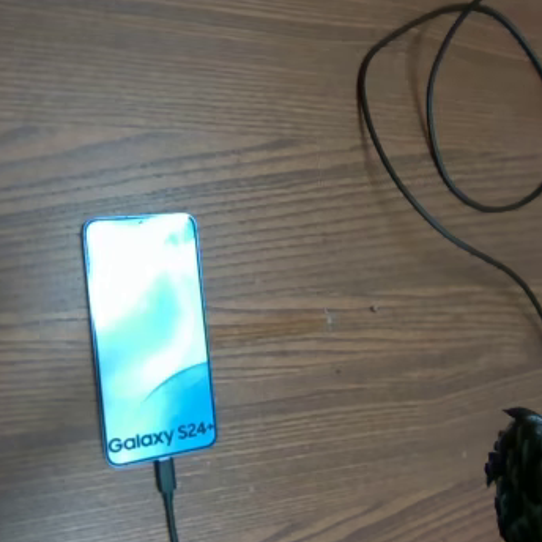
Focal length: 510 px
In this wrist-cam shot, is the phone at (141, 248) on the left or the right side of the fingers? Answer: left
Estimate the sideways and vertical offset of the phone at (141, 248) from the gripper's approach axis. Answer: 5.0 cm left and 6.3 cm down
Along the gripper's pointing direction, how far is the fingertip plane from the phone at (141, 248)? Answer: 23.8 cm
